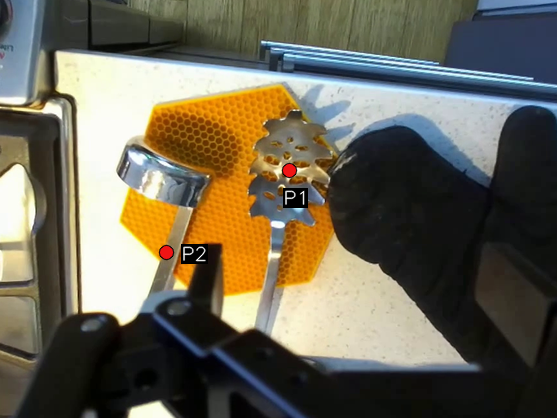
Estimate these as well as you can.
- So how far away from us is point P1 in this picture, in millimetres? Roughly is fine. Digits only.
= 362
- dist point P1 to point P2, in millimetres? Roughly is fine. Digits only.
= 121
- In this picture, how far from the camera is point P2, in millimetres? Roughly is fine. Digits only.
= 384
